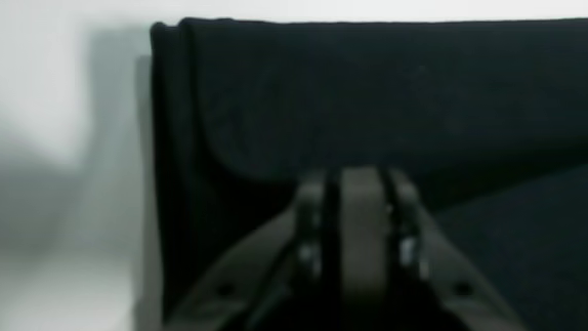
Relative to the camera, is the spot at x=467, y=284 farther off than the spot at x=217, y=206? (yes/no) no
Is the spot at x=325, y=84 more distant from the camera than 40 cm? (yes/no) no
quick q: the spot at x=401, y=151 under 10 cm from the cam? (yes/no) no
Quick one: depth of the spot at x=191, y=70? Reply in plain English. It's about 20.6 cm away.
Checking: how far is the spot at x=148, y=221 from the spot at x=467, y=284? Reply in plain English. Around 14.5 cm, point to point.
